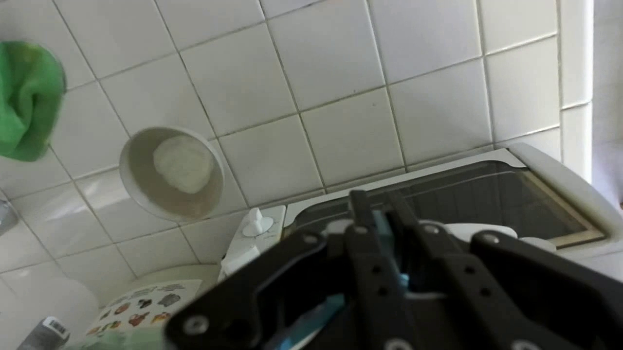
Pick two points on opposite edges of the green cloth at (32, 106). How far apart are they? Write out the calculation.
Real span ≈ 15.3 cm
Endpoints: (32, 43), (32, 161)
Span in the image = 161 - 43 = 118 px
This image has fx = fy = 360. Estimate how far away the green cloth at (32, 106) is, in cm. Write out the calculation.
Depth = focal length × real span / span in the image = 360 × 15.3 / 118 = 46.7 cm
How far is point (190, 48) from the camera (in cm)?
41.7
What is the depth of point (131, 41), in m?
0.417
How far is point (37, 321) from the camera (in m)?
0.519
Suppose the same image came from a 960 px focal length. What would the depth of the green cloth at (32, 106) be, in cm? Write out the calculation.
Depth = focal length × real span / span in the image = 960 × 15.3 / 118 = 124.5 cm
